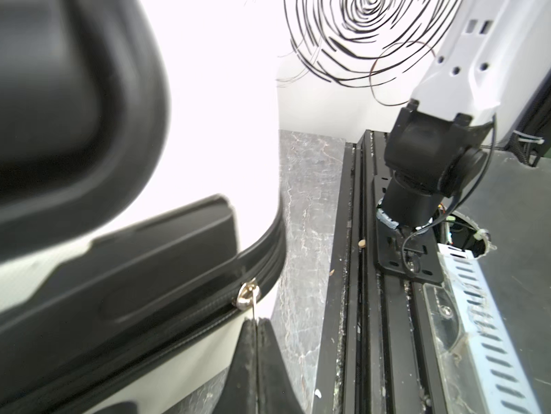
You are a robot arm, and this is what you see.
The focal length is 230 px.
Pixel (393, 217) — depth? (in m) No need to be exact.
0.33 meters
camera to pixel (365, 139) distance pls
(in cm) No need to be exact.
55 centimeters
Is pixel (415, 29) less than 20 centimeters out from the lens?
nope
